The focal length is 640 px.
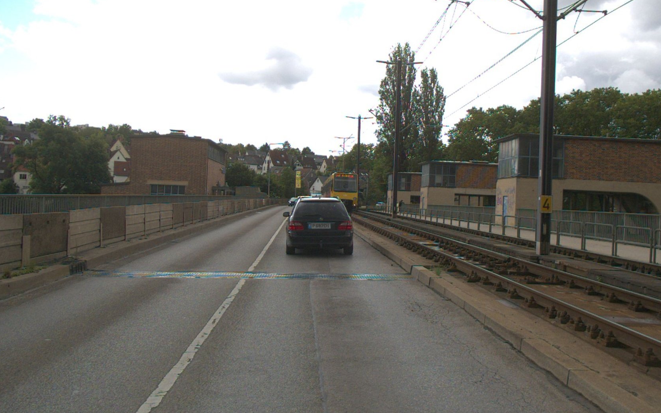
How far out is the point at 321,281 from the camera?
11.4 metres

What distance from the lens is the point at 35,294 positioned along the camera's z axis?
9.36 meters

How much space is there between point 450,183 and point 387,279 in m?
58.8

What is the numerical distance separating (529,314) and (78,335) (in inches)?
206

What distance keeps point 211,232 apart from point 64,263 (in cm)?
1425

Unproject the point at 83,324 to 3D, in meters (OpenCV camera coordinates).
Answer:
(-2.80, 1.28, 7.26)

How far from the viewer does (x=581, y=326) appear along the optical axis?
7269mm

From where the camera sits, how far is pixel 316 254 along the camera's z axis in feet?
54.8

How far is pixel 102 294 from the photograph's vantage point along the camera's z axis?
9576mm

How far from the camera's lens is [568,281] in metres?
11.2

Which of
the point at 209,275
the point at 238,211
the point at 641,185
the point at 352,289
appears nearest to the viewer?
the point at 352,289

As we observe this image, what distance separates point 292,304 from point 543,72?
9253mm

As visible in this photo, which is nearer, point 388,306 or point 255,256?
point 388,306

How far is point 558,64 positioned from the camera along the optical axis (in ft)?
49.1

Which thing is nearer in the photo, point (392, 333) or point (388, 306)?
point (392, 333)

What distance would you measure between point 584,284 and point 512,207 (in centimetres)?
2875

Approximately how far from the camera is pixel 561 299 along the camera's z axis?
9342mm

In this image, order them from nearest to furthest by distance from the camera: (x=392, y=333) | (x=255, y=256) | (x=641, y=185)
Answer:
(x=392, y=333) < (x=255, y=256) < (x=641, y=185)

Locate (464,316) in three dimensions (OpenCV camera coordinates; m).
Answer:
(1.69, 1.32, 8.11)

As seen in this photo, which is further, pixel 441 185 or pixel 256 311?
pixel 441 185

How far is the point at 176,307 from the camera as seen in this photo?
8451 mm

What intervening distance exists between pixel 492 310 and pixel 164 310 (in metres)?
4.08

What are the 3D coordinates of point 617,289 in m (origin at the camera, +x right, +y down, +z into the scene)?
(4.34, 1.20, 9.73)
